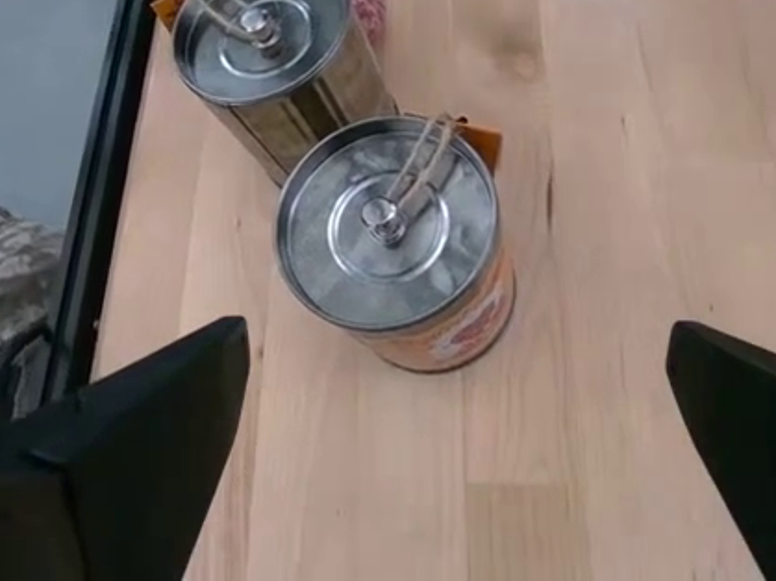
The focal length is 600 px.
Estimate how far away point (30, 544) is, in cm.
5.5
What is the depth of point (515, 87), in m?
0.304
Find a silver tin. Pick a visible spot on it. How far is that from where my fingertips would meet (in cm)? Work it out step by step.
Where the fingertips would meet: at (467, 348), depth ≈ 10.9 cm
Silver tin: at (293, 89), depth ≈ 22.5 cm
Ahead = object depth − fingertip depth = 22.5 − 10.9 = 11.6 cm
Right of the fingertips ≈ -5.4 cm
Down from the fingertips ≈ -7.7 cm
Straight-line distance = √(ahead² + right² + down²) = √(11.6² + (-5.4)² + (-7.7)²) = 14.9 cm
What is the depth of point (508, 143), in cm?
29.5
